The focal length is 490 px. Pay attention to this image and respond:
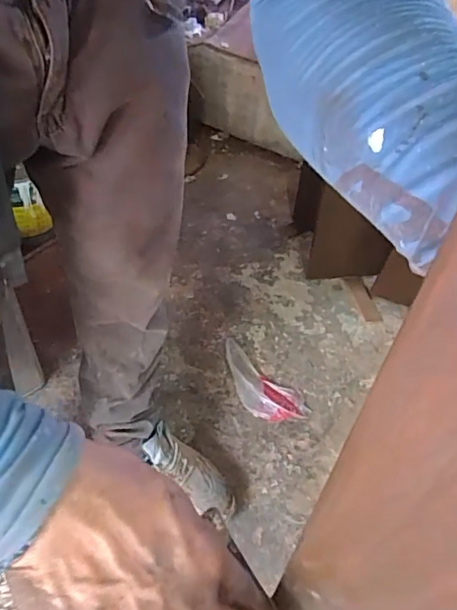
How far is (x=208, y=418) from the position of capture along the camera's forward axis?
3.333 ft

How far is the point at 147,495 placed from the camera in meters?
0.24

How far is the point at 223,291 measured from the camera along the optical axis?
1.30 m

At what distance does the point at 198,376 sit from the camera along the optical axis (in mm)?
1094

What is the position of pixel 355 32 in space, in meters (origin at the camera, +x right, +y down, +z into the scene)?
(0.057, -0.122, 0.218)

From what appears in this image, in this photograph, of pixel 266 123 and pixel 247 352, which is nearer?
pixel 247 352

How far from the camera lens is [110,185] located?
535 mm

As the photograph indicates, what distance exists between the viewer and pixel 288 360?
113.9 cm

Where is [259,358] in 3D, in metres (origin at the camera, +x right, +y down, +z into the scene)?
(0.071, 0.124, 1.133)

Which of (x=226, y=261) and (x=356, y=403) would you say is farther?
(x=226, y=261)

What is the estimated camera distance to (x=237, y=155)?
1.89m

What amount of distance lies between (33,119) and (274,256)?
3.383ft

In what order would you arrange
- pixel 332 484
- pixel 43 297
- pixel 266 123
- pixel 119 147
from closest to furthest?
pixel 332 484 < pixel 119 147 < pixel 43 297 < pixel 266 123

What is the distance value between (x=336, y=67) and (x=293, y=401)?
0.90 meters

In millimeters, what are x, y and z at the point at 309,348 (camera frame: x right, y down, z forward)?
(195, 106, 1171)

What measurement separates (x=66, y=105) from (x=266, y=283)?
3.024 feet

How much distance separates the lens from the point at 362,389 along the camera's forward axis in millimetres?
1085

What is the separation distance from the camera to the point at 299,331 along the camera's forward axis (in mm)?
1216

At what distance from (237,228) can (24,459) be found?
1343mm

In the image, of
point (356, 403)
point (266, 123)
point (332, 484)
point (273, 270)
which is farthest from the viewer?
point (266, 123)

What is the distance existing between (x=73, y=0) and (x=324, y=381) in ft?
2.90

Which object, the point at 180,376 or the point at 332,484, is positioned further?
the point at 180,376

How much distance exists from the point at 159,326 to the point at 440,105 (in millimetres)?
574
